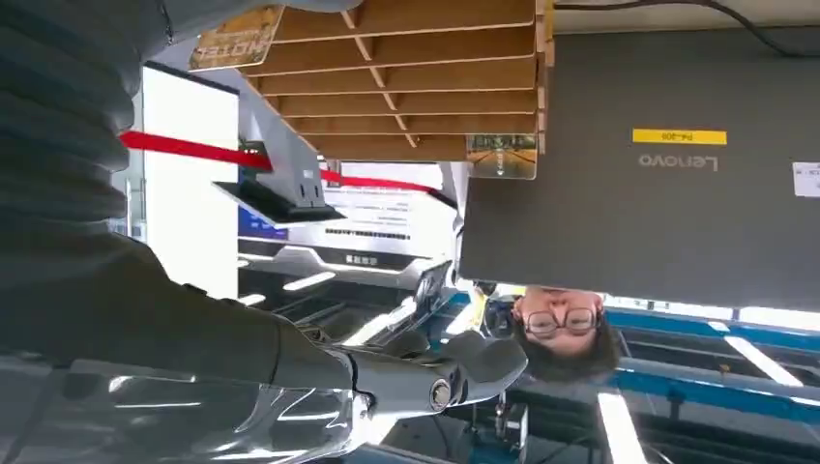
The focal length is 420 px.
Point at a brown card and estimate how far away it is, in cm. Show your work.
Pixel: (502, 155)
Endpoints: (467, 157), (537, 157)
Apparent size = 537 - 467 = 70 px
True size ~ 5.4 cm
Depth = focal length * true size / apparent size = 420 * 5.4 / 70 = 32.4 cm
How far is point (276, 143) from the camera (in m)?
1.551
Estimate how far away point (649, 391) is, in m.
4.132
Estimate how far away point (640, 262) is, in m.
0.347
